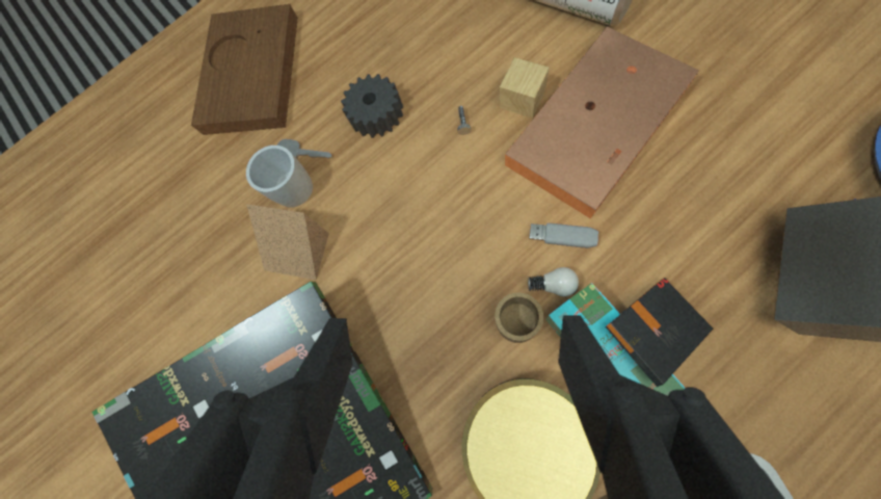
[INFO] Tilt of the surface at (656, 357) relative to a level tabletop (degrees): 29 degrees
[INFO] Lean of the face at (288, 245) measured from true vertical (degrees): 41 degrees
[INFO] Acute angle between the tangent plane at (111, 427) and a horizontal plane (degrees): 13 degrees
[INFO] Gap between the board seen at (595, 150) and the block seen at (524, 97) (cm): 0.7 cm
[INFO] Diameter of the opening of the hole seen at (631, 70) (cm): 0.8 cm
